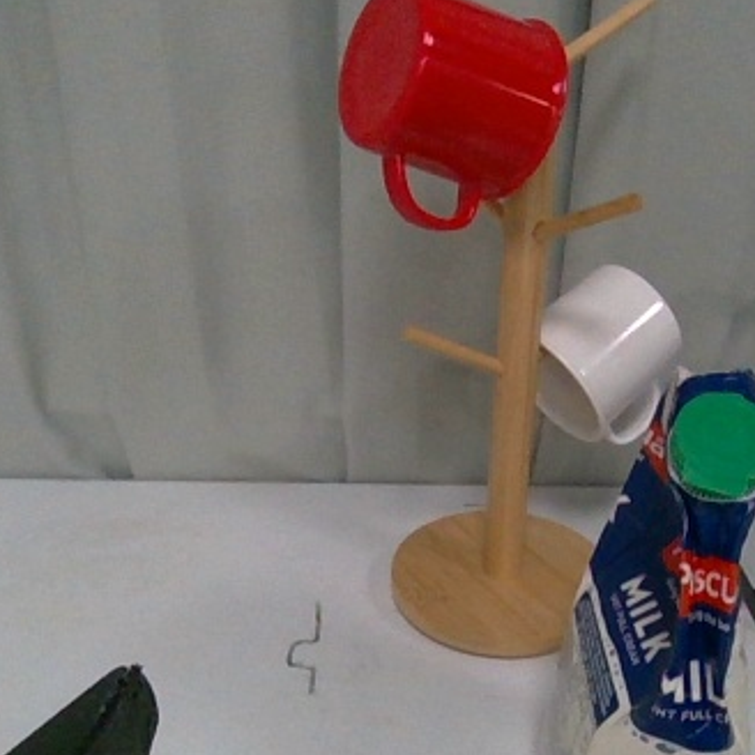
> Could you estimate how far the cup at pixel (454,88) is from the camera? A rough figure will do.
About 35 centimeters.
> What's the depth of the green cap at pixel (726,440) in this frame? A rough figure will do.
About 27 centimeters.
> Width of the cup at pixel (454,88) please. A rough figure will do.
About 9 centimeters.
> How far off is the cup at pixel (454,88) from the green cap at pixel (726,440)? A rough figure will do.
About 18 centimeters.
